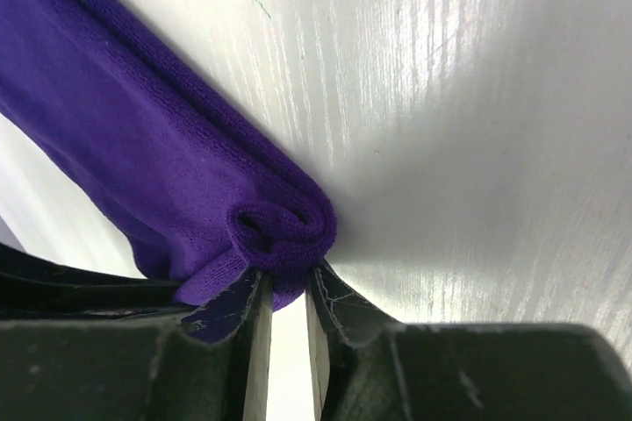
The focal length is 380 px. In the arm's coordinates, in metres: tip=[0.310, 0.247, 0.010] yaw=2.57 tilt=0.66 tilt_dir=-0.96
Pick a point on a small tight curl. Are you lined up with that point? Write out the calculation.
Small tight curl: at (283, 230)
Spot straight below the gripper: (298, 244)
Error right in the picture ≈ 0.001 m
Error up in the picture ≈ 0.016 m
Picture right, in the arm's axes = (cos(yaw), sin(yaw)) = (cos(2.57), sin(2.57)) = (-0.841, 0.541)
Picture up, in the arm's axes = (-sin(yaw), cos(yaw)) = (-0.541, -0.841)
Move = error right · picture right + error up · picture up = 0.001 · (-0.841, 0.541) + 0.016 · (-0.541, -0.841) = (-0.009, -0.013) m
Target = tip + move = (0.310, 0.247) + (-0.009, -0.013) = (0.301, 0.234) m
Distance to move = √((-0.009)² + (-0.013)²) = 0.016 m
Lined up (within 0.02 m)? 0.016 < 0.02, so yes
